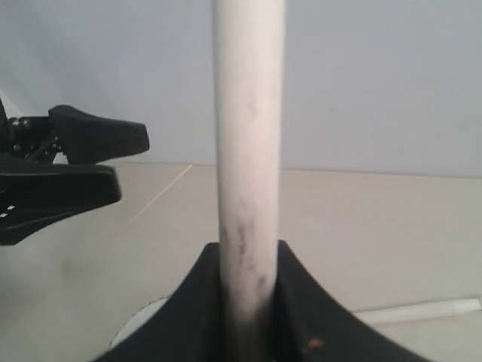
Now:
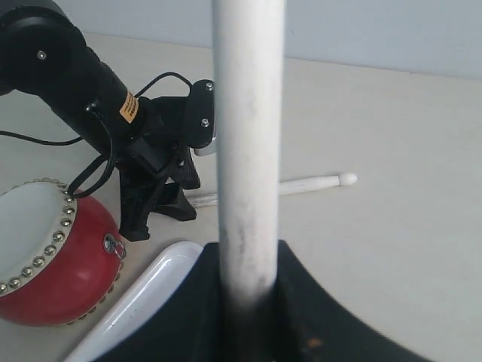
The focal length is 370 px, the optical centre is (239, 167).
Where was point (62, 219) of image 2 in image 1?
hidden
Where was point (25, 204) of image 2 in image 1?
hidden
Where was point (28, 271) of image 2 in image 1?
out of view
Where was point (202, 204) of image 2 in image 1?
hidden
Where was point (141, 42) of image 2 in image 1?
hidden
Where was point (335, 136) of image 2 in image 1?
[463, 251]
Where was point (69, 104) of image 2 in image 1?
moved
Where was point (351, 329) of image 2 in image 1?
on the gripper
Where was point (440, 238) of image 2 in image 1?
out of view
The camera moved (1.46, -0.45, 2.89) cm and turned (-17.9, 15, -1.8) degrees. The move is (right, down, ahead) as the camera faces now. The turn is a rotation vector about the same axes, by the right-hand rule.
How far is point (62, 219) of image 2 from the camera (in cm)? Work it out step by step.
Same point in image 1: hidden, so can't triangulate
Estimated depth ≈ 33.5 cm
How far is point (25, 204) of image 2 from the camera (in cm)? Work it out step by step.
Same point in image 1: hidden, so can't triangulate
Estimated depth ≈ 35.4 cm
